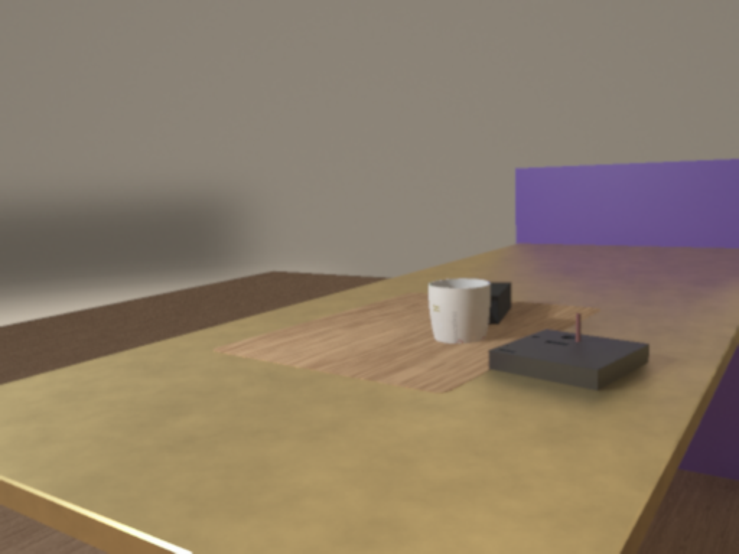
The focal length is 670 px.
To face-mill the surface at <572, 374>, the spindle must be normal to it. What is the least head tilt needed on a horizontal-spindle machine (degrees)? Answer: 1
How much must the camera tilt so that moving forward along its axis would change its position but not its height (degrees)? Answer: 8
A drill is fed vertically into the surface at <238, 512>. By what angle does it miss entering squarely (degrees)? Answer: 0
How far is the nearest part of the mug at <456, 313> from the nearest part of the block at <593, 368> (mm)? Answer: 87
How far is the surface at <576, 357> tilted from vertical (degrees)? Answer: 90
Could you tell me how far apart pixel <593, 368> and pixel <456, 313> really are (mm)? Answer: 261
